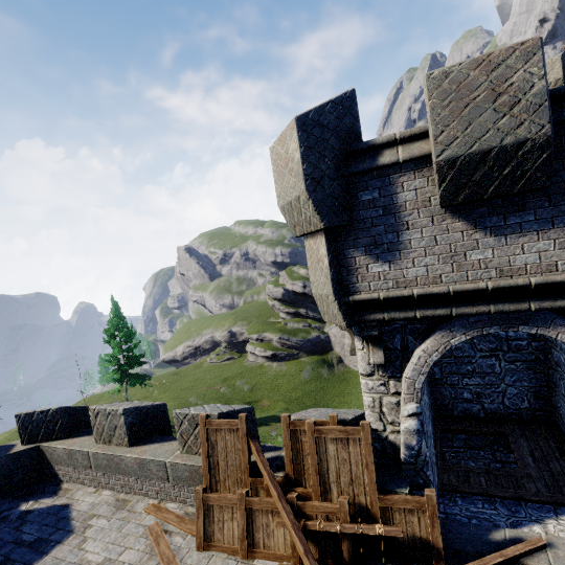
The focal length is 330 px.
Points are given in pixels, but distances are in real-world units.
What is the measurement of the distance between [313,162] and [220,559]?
724 cm

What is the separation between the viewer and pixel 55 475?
9.98 metres

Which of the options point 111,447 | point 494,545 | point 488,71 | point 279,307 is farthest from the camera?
point 279,307

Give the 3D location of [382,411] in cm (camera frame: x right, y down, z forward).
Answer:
(192, 245, 630)

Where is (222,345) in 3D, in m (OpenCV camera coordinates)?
(-12.18, 13.05, 70.43)

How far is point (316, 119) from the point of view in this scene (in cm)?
534

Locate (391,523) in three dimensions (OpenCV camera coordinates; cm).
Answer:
(186, 405, 559)

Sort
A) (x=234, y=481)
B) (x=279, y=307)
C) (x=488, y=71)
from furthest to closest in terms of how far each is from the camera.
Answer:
(x=279, y=307)
(x=234, y=481)
(x=488, y=71)

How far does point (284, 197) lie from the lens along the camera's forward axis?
6.17 meters

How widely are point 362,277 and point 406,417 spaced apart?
8.56ft

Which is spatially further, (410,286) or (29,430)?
(29,430)

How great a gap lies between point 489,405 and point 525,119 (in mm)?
7916

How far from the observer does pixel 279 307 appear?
212 ft

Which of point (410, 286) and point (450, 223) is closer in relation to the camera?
point (450, 223)

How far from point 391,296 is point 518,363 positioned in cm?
582

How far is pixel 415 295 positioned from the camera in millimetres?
5252

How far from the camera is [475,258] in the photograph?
4.87 metres

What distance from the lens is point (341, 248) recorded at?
574 cm

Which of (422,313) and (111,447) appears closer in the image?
(422,313)

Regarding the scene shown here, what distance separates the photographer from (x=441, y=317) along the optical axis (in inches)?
208

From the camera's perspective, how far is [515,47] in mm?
3933

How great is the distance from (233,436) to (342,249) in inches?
174

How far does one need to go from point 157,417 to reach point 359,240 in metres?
7.87
